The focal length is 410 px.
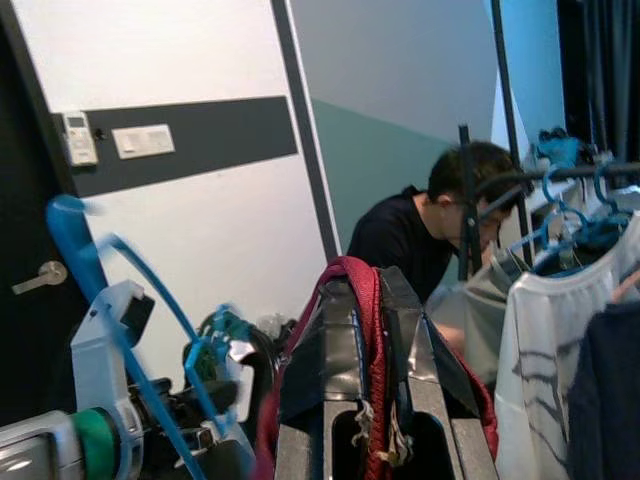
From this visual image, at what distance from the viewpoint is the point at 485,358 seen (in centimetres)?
58.3

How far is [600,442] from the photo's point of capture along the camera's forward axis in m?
0.477

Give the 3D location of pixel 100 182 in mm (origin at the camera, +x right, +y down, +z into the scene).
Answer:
(-597, -136, 1078)

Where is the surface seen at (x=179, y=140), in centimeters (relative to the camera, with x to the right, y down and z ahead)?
(-43.9, -28.5, 123.6)

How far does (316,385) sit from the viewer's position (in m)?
0.064

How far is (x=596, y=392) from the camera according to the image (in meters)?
0.470

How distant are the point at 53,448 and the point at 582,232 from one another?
0.625m

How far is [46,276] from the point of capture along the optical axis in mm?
926

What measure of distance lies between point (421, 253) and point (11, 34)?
42.94 inches

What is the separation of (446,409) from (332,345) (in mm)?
21

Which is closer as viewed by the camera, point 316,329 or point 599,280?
point 316,329

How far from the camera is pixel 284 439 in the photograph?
63mm

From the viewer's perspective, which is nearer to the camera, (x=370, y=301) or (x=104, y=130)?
(x=370, y=301)

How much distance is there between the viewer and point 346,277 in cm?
9.4

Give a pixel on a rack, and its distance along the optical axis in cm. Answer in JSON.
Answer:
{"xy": [470, 200], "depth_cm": 83.1}

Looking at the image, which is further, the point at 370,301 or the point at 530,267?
the point at 530,267

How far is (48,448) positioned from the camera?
24.0cm

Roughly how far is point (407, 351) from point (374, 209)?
946 millimetres
